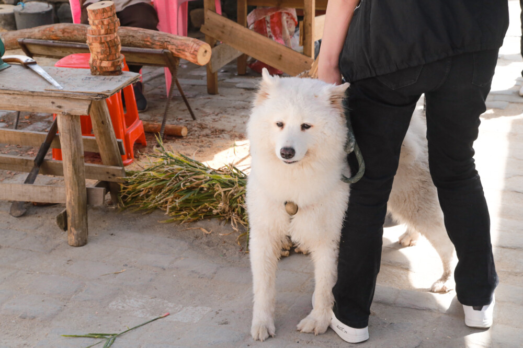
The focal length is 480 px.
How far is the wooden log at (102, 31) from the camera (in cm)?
311.5
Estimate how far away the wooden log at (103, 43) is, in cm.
312.3
